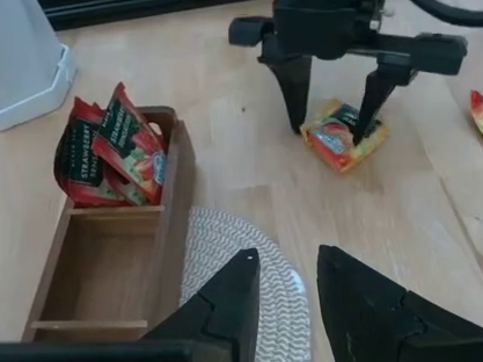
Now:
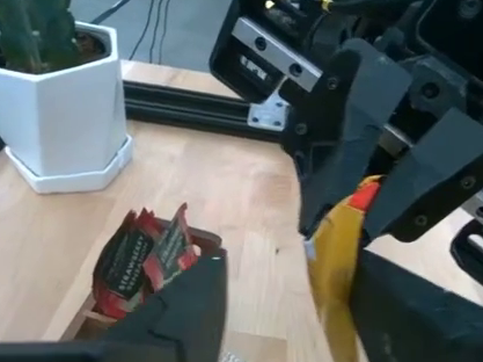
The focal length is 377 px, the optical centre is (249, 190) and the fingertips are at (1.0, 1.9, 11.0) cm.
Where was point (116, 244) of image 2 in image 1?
[68, 140]
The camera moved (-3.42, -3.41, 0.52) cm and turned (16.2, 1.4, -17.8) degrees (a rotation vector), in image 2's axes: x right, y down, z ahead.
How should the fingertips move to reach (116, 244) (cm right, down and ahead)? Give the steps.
Same point in image 1: (68, 140)
Lens distortion: small
Without the rotation = (68, 140) rotated by (-16.2, -1.4, 17.8) degrees = (68, 191)
Shift in y = 191 - 244 = -53 px
Pixels from centre = 191 - 190 = 1 px
Depth = (focal length · move down - pixels from centre · move ahead) / shift = (377 · (-3.41) - 1 · 0.52) / (-53) = (-1285.57 - 0.52) / (-53) = -1286.09 / (-53) = 24.3 cm
Right of the camera = (x - centre x) · depth / focal length = (116 - 249) · 24.3 / 377 = -8.6 cm
Down from the camera = (y - centre y) · depth / focal length = (244 - 190) · 24.3 / 377 = 3.5 cm
Offset = (right, down, depth) - fingertips = (-8.6, 3.5, 24.3) - (1.0, 1.9, 11.0) = (-9.6, 1.6, 13.3) cm
Would closing now pinch that exact spot? no
